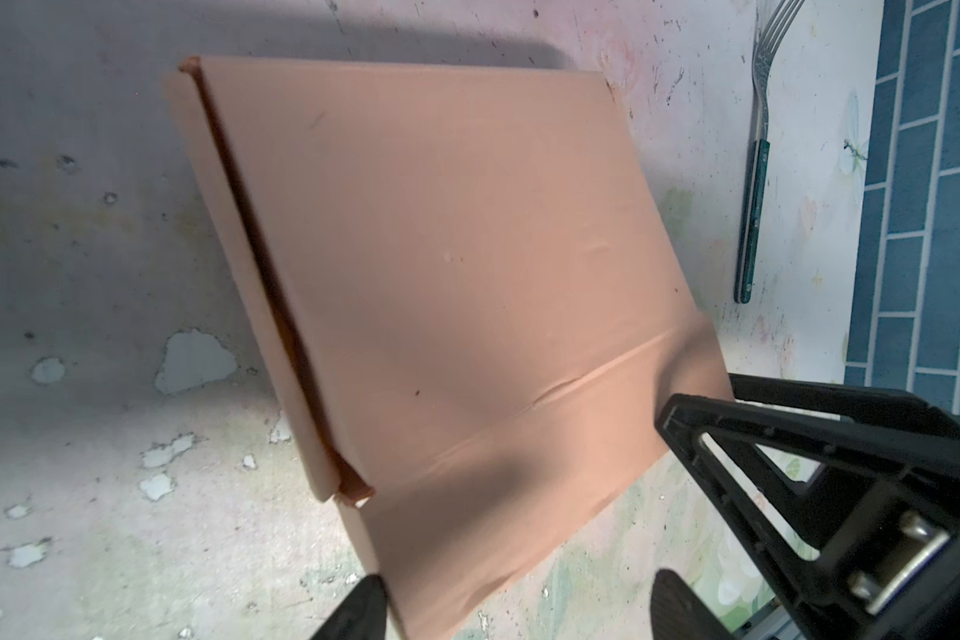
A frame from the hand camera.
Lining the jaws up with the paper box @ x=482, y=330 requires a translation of 1 centimetre left and 4 centimetres up.
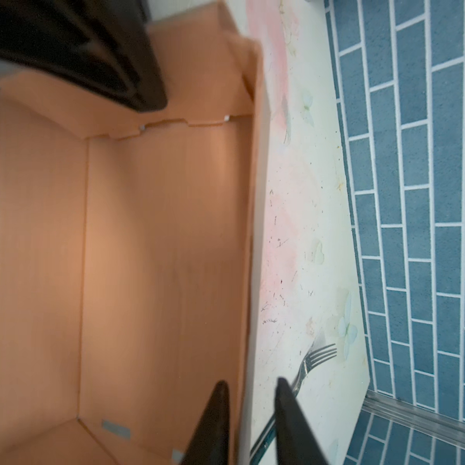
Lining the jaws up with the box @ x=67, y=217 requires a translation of 10 centimetres left and 4 centimetres up.
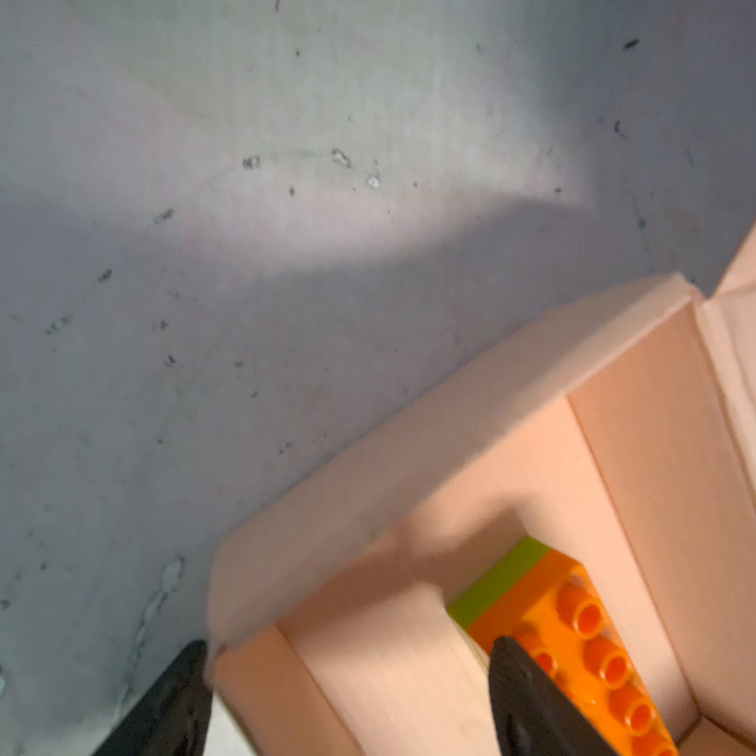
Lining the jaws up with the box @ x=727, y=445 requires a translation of 8 centimetres right and 4 centimetres up.
